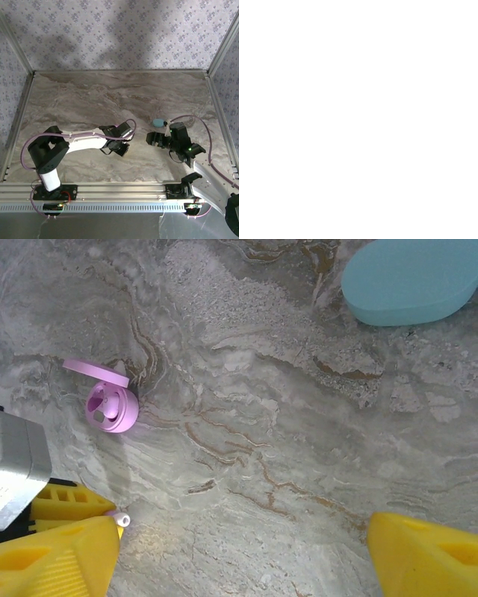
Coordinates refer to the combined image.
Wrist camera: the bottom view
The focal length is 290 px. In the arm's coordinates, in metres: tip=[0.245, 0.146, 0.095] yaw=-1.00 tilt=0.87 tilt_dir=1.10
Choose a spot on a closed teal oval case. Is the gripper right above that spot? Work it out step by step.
Closed teal oval case: pixel (411, 280)
Going straight down, the gripper lands at: (319, 516)
Gap right in the image ≈ 0.062 m
Gap up in the image ≈ 0.104 m
Image right, in the arm's axes = (cos(yaw), sin(yaw)) = (cos(-1.00), sin(-1.00)) = (0.540, -0.841)
Image up, in the arm's axes = (-sin(yaw), cos(yaw)) = (0.841, 0.540)
Move = gap right × image right + gap up × image up = 0.062 × (0.540, -0.841) + 0.104 × (0.841, 0.540) = (0.121, 0.004) m
Target = tip + move = (0.245, 0.146) + (0.121, 0.004) = (0.366, 0.150) m
Length of the move = √(0.121² + 0.004²) = 0.121 m
Lined up (within 0.02 m)? 0.121 ≥ 0.02, so no
